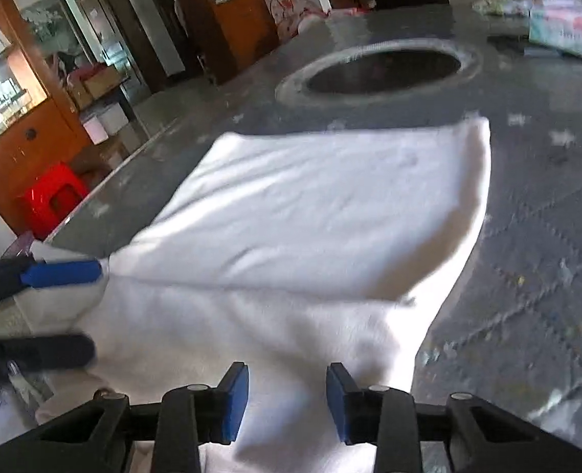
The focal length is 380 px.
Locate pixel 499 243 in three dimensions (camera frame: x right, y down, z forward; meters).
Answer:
(0.127, 0.001, 0.206)

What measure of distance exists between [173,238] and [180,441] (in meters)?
0.267

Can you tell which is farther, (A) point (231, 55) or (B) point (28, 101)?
(A) point (231, 55)

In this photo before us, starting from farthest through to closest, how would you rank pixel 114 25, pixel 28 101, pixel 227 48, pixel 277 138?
pixel 114 25 → pixel 227 48 → pixel 28 101 → pixel 277 138

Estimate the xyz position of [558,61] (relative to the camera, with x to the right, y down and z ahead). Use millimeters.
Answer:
(375, -262, 397)

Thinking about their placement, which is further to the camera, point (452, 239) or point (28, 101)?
point (28, 101)

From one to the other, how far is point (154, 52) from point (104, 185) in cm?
475.4

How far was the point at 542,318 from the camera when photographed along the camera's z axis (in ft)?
0.526

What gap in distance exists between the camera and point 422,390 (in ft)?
0.511

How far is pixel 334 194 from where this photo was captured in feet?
0.946

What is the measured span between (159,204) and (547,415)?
0.388 meters

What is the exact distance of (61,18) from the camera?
11.193 ft

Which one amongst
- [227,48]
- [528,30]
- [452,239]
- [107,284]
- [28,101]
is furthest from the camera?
[227,48]

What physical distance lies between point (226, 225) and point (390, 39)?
1.883 feet

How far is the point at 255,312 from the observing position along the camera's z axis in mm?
207

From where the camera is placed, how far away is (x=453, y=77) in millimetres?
425

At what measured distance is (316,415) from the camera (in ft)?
0.471

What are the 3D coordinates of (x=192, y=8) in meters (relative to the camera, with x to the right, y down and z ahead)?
(-0.886, -2.125, 2.962)

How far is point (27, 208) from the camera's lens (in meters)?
1.563

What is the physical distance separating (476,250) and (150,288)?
22.0 centimetres

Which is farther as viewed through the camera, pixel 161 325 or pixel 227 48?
pixel 227 48

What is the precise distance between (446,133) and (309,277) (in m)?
0.186

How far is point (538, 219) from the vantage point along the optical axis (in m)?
0.209
